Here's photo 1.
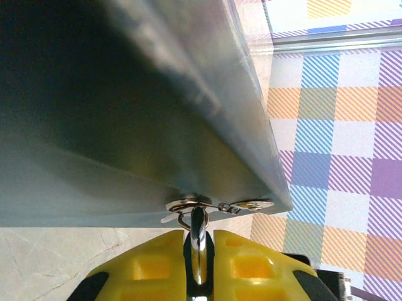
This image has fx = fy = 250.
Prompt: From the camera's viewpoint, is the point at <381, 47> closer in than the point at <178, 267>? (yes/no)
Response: No.

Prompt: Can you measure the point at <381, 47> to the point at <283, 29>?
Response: 23.9 cm.

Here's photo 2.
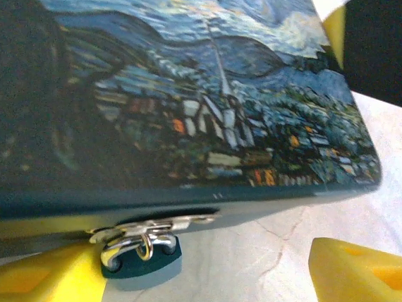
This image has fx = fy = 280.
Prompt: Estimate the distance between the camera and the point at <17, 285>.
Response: 7.2 cm.

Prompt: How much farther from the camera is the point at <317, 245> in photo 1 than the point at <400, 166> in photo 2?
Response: 26.0 cm.

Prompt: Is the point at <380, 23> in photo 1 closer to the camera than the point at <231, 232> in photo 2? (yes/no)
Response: No.

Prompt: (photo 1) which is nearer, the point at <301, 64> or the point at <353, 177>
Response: The point at <353, 177>.

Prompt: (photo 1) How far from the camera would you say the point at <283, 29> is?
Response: 64.4 cm.

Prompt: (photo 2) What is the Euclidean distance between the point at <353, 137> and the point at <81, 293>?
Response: 9.8 cm.

